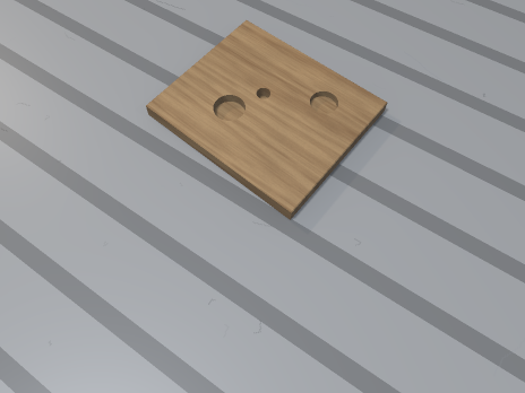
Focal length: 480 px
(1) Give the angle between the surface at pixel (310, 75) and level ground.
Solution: About 0 degrees.
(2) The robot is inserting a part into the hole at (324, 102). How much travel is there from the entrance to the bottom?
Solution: About 0.5 cm.
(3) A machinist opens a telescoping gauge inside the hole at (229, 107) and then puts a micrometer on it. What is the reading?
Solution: About 1.8 cm.
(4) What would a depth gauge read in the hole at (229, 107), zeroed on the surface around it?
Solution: About 0.6 cm.
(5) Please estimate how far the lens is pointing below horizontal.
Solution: About 64 degrees.
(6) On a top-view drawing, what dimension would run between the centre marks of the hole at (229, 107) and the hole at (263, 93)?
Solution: About 2.2 cm.
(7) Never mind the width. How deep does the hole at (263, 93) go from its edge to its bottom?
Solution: About 0.8 cm.
